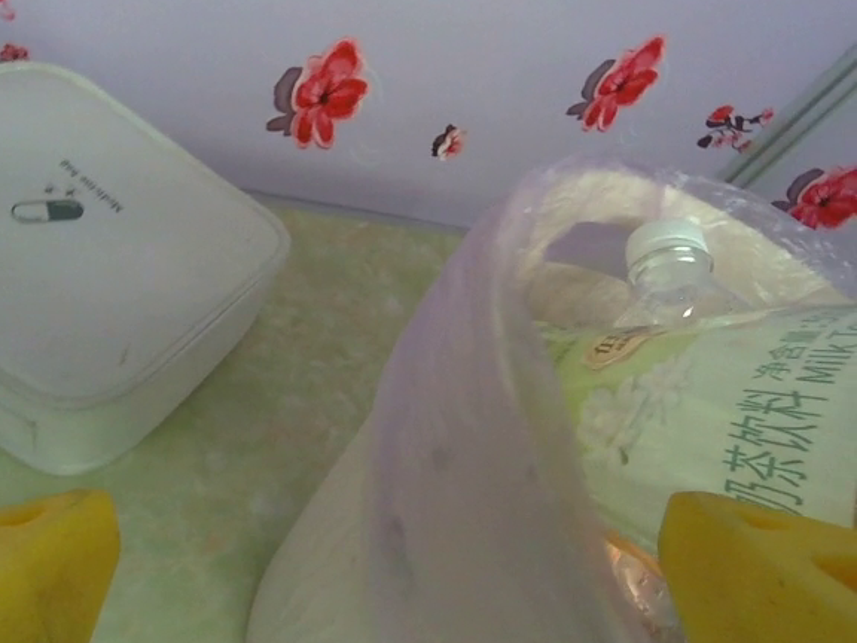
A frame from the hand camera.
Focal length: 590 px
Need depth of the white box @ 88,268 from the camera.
about 352mm
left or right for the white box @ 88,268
left
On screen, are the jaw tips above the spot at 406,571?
yes
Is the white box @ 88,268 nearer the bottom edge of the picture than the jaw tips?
no
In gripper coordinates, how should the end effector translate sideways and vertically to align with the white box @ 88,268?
left by 183mm; down by 82mm
